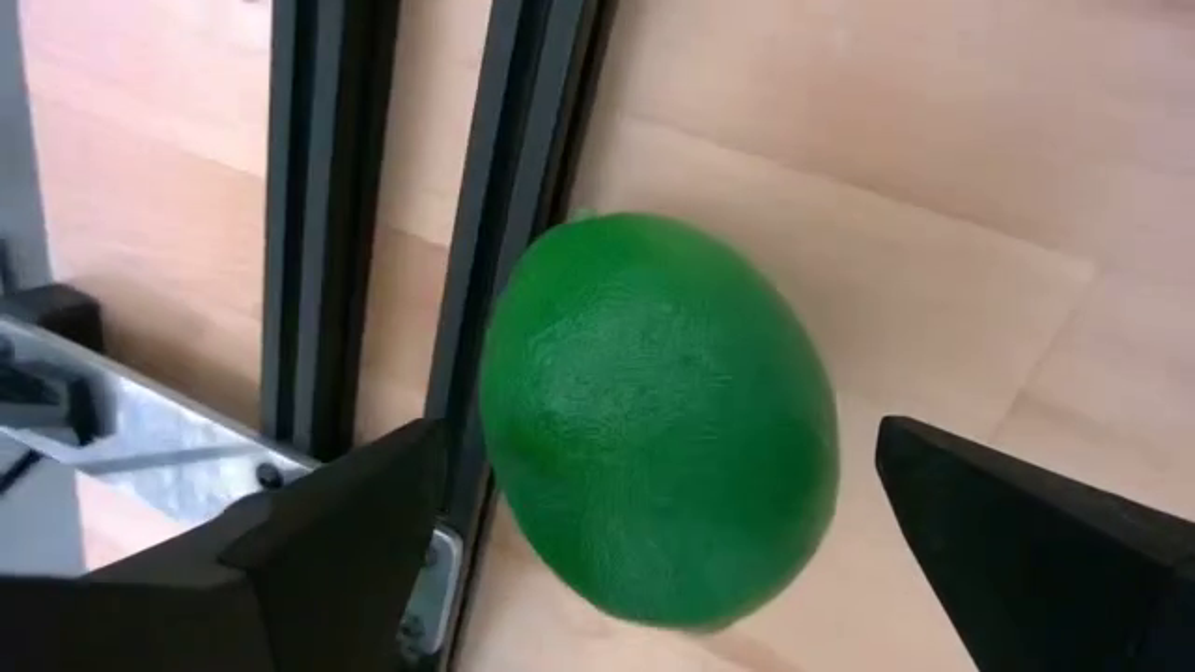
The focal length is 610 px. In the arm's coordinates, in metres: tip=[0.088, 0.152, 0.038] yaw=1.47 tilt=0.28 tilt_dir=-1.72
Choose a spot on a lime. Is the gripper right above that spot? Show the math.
Lime: pixel (652, 439)
Going straight down, the gripper lands at: (658, 446)
Offset right in the picture ≈ 0.001 m
Offset up in the picture ≈ 0.007 m
Picture right, in the arm's axes = (cos(yaw), sin(yaw)) = (cos(1.47), sin(1.47)) = (0.101, 0.995)
Picture up, in the arm's axes = (-sin(yaw), cos(yaw)) = (-0.995, 0.101)
Move = offset right × picture right + offset up × picture up = 0.001 × (0.101, 0.995) + 0.007 × (-0.995, 0.101) = (-0.007, 0.002) m
New position = tip + move = (0.088, 0.152) + (-0.007, 0.002) = (0.081, 0.154) m
Distance to move = √((-0.007)² + 0.002²) = 0.007 m
Lined up (within 0.02 m)? 0.007 < 0.02, so yes
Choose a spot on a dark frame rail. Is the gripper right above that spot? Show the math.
Dark frame rail: pixel (514, 223)
Going straight down, the gripper lands at: (658, 446)
Offset right in the picture ≈ -0.040 m
Offset up in the picture ≈ 0.034 m
Picture right, in the arm's axes = (cos(yaw), sin(yaw)) = (cos(1.47), sin(1.47)) = (0.101, 0.995)
Picture up, in the arm's axes = (-sin(yaw), cos(yaw)) = (-0.995, 0.101)
Move = offset right × picture right + offset up × picture up = -0.040 × (0.101, 0.995) + 0.034 × (-0.995, 0.101) = (-0.038, -0.036) m
New position = tip + move = (0.088, 0.152) + (-0.038, -0.036) = (0.050, 0.116) m
Distance to move = √((-0.038)² + (-0.036)²) = 0.052 m
Lined up (within 0.02 m)? 0.052 ≥ 0.02, so no
